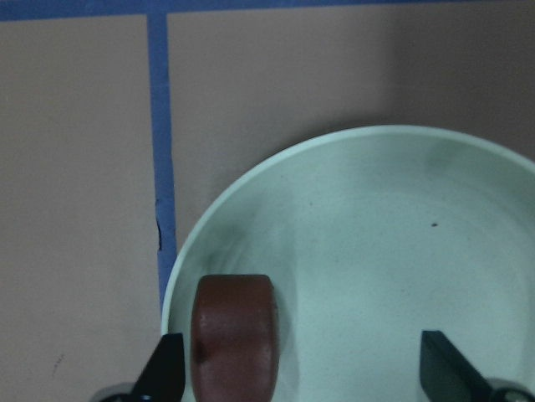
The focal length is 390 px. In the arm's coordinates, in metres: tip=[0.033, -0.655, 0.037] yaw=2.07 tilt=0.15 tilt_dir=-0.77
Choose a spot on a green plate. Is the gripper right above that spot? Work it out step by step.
Green plate: pixel (389, 232)
Where the gripper would land: (303, 311)
Offset right in the picture ≈ 0.039 m
Offset up in the picture ≈ 0.040 m
Picture right, in the arm's axes = (cos(yaw), sin(yaw)) = (cos(2.07), sin(2.07)) = (-0.479, 0.878)
Picture up, in the arm's axes = (-sin(yaw), cos(yaw)) = (-0.878, -0.479)
Move = offset right * picture right + offset up * picture up = 0.039 * (-0.479, 0.878) + 0.040 * (-0.878, -0.479) = (-0.054, 0.015) m
Target = tip + move = (0.033, -0.655) + (-0.054, 0.015) = (-0.021, -0.640) m
Distance to move = sqrt((-0.054)^2 + 0.015^2) = 0.056 m
Lined up (within 0.02 m)? 0.056 >= 0.02, so no
